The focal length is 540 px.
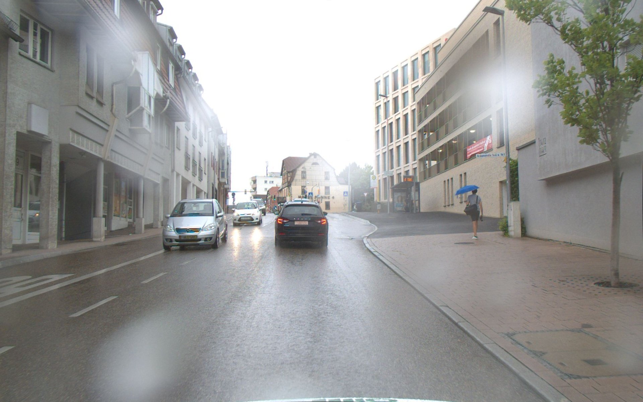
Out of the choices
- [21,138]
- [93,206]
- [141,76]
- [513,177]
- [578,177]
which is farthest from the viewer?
[93,206]

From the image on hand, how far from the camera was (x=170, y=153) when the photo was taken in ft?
107

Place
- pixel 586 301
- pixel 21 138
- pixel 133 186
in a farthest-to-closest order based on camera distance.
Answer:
pixel 133 186
pixel 21 138
pixel 586 301

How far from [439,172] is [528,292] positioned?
41.5 meters

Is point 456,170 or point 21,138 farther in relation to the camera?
point 456,170

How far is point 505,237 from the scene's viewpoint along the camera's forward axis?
60.7 feet

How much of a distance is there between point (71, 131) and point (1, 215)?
155 inches

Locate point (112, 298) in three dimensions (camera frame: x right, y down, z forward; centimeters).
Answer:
(-336, 151, 846)

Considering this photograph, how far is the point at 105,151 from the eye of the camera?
2133 centimetres

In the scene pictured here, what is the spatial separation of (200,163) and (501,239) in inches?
1234

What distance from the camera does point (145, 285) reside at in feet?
32.1

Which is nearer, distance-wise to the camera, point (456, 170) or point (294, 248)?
point (294, 248)

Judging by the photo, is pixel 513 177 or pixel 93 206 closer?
pixel 513 177

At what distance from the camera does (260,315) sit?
718 centimetres

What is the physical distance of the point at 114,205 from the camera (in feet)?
93.4

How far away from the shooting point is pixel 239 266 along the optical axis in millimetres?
12663

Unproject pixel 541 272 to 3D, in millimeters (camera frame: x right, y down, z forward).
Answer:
(4088, 1365, 10317)

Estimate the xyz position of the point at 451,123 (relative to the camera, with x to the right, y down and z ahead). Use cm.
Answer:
(1058, -602, 4595)

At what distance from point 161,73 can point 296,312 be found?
2344 centimetres

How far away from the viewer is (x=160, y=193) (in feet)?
98.8

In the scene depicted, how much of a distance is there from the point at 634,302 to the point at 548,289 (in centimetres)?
140

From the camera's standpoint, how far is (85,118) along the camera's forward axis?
19108 mm

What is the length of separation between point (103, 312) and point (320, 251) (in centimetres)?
962
